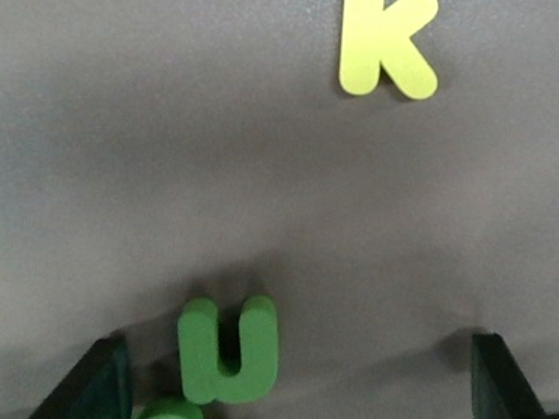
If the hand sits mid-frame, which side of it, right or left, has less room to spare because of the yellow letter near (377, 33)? right
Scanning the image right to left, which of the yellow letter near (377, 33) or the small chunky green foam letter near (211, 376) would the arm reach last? the small chunky green foam letter
